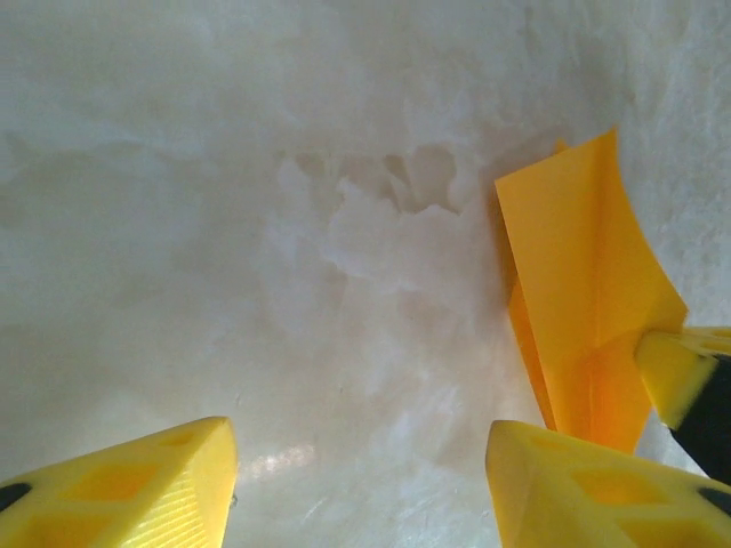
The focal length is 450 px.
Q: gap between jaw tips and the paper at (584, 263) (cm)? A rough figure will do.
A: 17
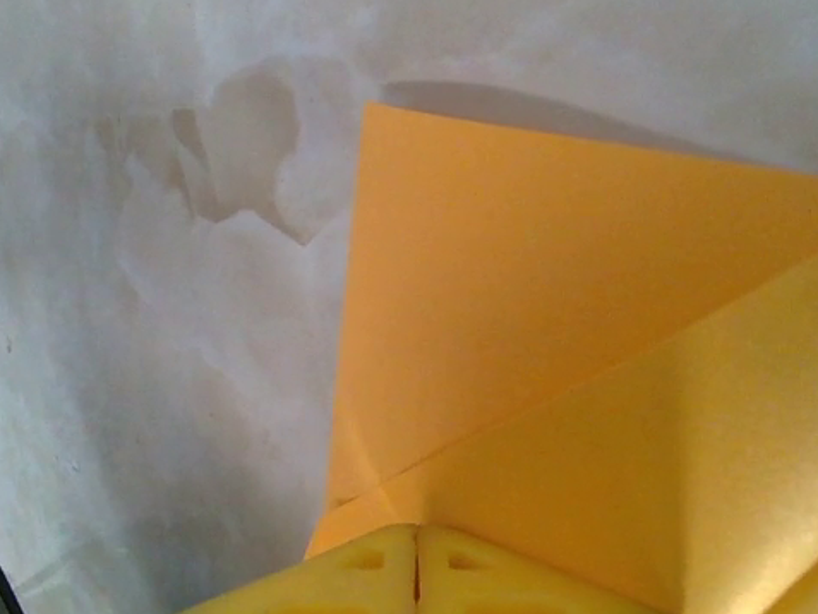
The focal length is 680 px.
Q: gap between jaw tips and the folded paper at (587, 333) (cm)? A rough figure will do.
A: 4
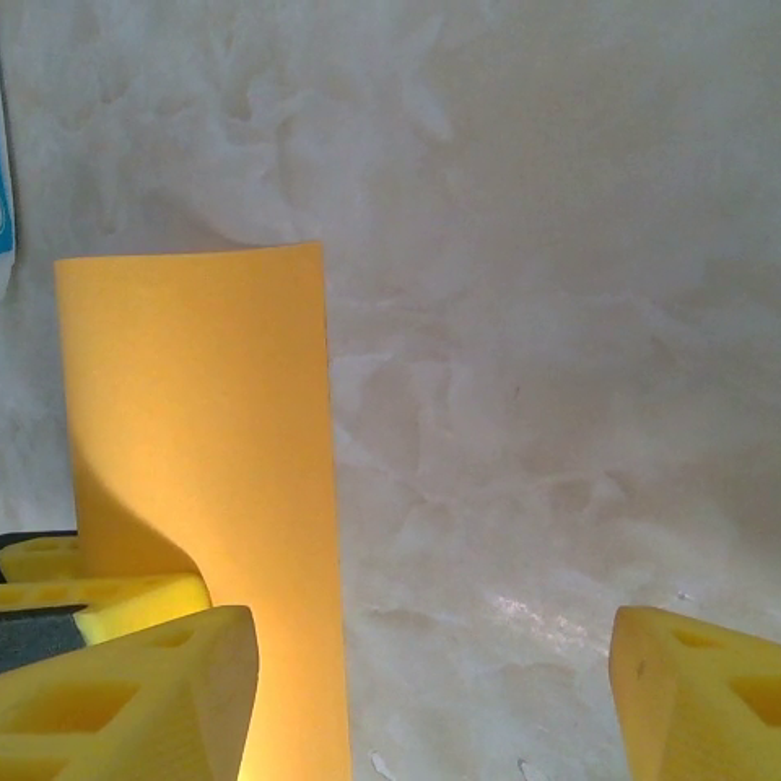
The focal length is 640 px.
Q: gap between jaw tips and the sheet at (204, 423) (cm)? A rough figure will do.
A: 11
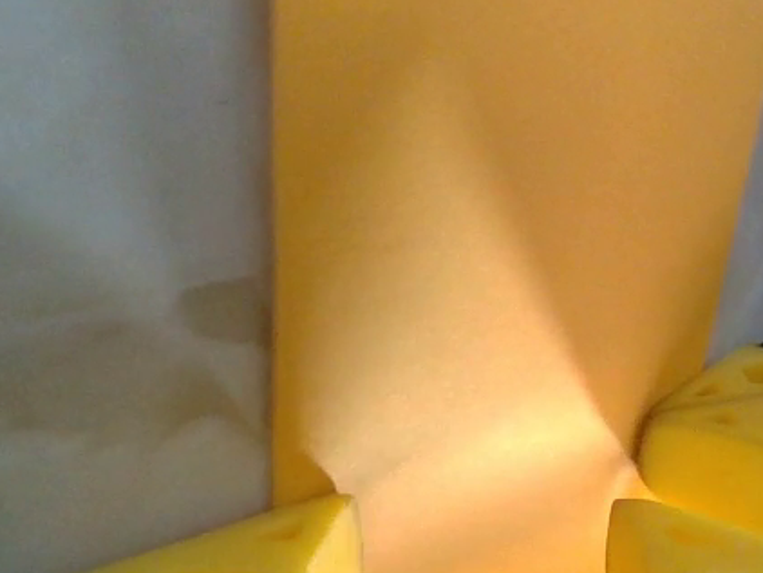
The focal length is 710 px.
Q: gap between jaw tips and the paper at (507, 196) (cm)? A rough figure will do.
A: 5
